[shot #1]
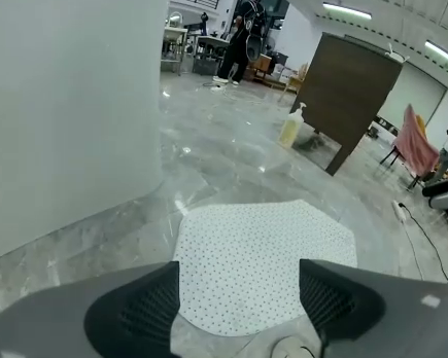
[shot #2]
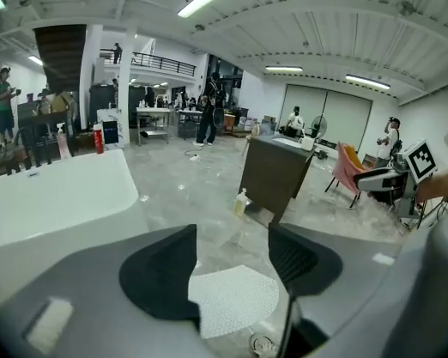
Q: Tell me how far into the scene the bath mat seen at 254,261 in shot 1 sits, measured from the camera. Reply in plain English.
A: Somewhere near 0.389 m.
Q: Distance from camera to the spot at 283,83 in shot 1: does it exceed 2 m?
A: yes
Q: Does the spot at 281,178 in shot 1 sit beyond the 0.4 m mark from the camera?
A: yes
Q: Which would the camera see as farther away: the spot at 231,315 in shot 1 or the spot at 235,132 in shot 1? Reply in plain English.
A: It's the spot at 235,132 in shot 1.
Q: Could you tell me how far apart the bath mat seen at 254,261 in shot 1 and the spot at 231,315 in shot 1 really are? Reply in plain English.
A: They're about 0.152 m apart.
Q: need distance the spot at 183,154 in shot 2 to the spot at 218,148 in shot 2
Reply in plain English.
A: About 0.969 m apart.
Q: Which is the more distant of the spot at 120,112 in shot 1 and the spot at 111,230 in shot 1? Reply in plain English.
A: The spot at 111,230 in shot 1 is further away.
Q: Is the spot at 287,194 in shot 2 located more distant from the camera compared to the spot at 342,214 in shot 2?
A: no
